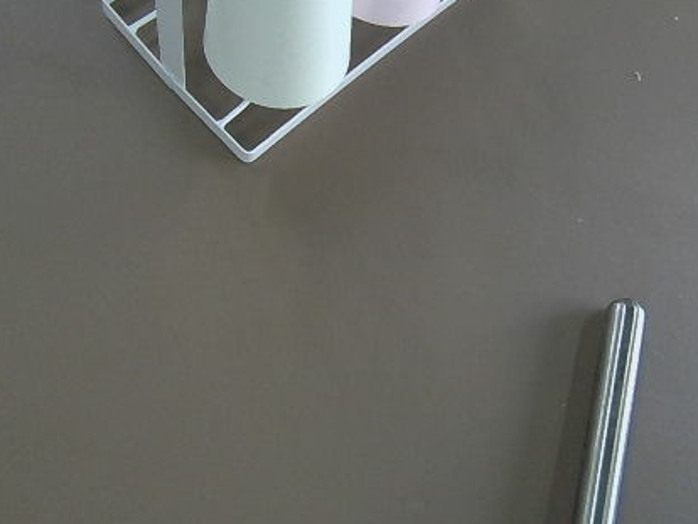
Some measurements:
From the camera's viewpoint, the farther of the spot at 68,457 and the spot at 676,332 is the spot at 676,332.
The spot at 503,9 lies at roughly fifty-five centimetres from the camera.
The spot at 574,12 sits fifty-six centimetres from the camera.
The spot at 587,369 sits forty-nine centimetres from the camera.
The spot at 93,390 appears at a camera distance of forty-three centimetres.
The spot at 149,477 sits forty-three centimetres from the camera.
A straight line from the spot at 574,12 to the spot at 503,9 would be five centimetres long.
